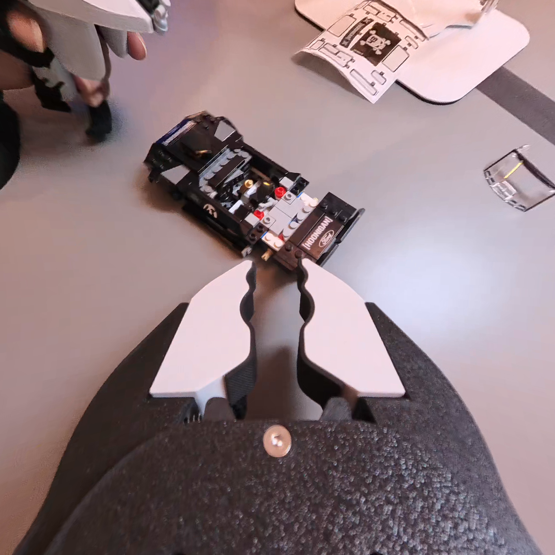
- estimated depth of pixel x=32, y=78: 18 cm
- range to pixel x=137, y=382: 6 cm
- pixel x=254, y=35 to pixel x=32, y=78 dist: 21 cm
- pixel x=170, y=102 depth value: 23 cm
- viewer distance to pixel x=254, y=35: 26 cm
